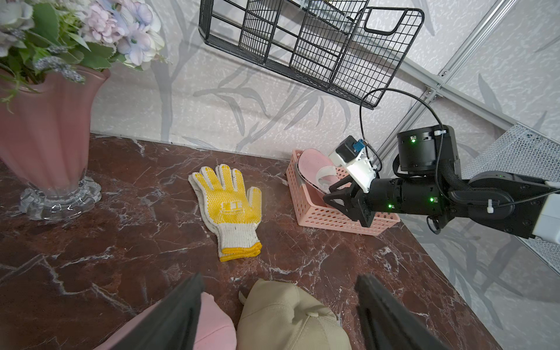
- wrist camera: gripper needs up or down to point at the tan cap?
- down
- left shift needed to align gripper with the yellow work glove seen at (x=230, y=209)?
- yes
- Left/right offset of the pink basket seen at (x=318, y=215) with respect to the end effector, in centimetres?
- right: 9.4 centimetres
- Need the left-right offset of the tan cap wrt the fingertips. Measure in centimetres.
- right: 0.9 centimetres
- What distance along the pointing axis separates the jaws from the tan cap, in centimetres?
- around 7.4 centimetres
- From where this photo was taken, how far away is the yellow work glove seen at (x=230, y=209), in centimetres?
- around 43.0 centimetres
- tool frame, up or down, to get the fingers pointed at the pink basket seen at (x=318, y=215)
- down
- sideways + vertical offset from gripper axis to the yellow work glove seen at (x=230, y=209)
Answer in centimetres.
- left: 10.6 centimetres / down: 17.1 centimetres
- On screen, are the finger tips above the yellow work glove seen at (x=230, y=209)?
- no
